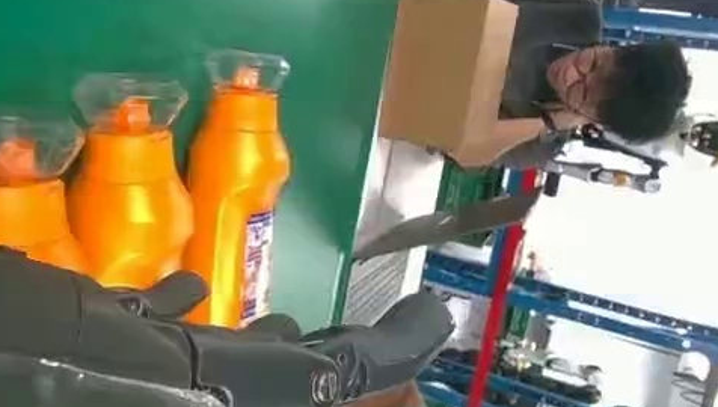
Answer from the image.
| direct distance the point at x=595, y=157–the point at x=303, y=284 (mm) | 3333 |
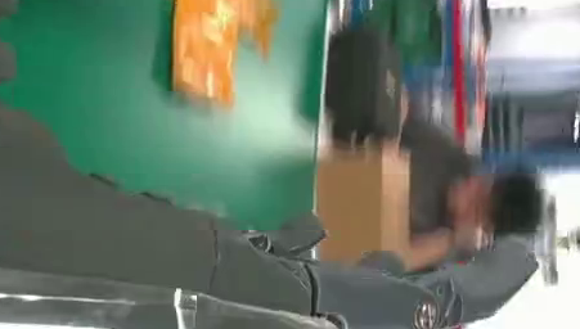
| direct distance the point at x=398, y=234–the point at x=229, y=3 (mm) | 578 |
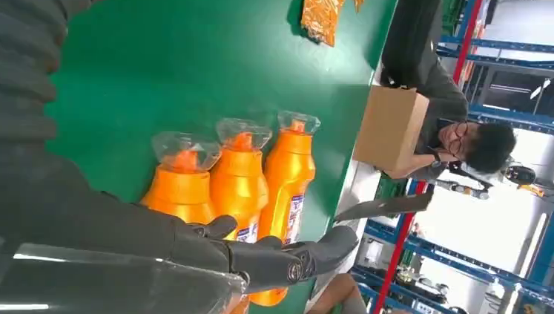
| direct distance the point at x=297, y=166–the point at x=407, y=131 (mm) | 504 |
